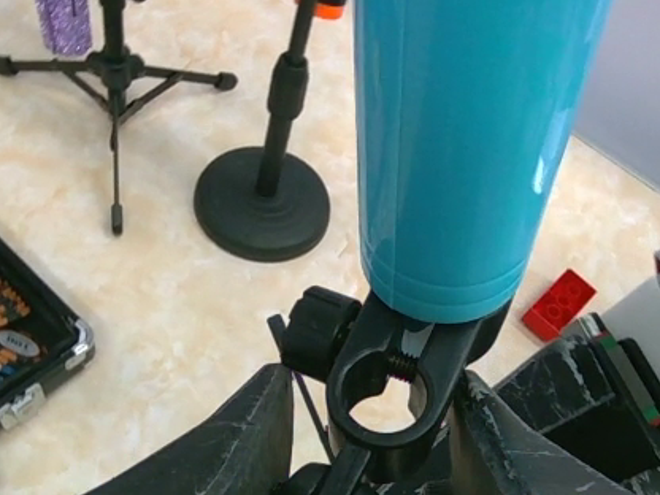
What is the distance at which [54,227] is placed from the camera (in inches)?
20.53

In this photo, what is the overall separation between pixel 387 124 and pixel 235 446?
1.99 inches

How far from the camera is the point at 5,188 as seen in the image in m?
0.533

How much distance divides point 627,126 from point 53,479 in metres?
0.661

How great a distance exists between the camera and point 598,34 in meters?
0.088

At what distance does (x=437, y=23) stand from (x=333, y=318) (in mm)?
63

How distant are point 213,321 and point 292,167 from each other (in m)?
0.154

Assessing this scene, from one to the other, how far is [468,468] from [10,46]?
2.055ft

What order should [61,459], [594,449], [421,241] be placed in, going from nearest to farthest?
[421,241] < [594,449] < [61,459]

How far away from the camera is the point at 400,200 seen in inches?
4.17

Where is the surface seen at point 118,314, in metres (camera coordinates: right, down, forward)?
(-0.149, 0.048, 0.491)

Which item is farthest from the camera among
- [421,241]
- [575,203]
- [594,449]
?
[575,203]

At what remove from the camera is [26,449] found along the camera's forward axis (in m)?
0.425

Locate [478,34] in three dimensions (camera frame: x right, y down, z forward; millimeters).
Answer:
(18, -25, 82)

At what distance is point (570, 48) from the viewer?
0.279ft

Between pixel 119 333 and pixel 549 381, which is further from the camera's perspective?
pixel 119 333

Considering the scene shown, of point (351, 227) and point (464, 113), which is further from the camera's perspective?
point (351, 227)

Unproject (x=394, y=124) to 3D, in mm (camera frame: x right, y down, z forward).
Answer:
(9, -17, 97)

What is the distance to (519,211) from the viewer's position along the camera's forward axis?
0.347ft

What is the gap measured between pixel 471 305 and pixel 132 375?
0.390 m

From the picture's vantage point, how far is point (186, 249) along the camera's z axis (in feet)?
1.753

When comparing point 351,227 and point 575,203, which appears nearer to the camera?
point 351,227

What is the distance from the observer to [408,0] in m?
0.083
